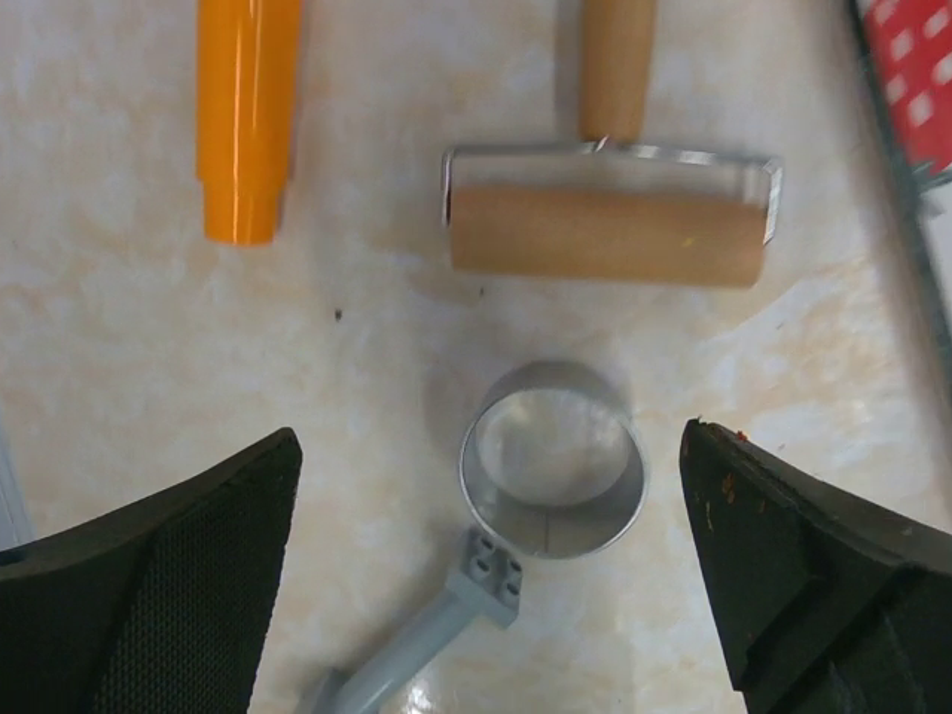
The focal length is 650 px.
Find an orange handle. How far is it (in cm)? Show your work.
Pixel: (246, 186)
Edge pixels: (198, 121), (292, 122)
Apparent size = √((292 − 198)² + (122 − 121)²) = 94 px
Physical size ≈ 3.1 cm
Distance = focal length × physical size / apparent size = 650 × 3.1 / 94 = 21.4 cm
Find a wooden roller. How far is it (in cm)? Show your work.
Pixel: (684, 238)
Edge pixels: (451, 226), (761, 243)
Apparent size = √((761 − 451)² + (243 − 226)²) = 310 px
Physical size ≈ 10.4 cm
Distance = focal length × physical size / apparent size = 650 × 10.4 / 310 = 21.8 cm
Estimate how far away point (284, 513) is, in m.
0.134
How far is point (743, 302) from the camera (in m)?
0.244
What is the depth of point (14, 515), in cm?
30.7
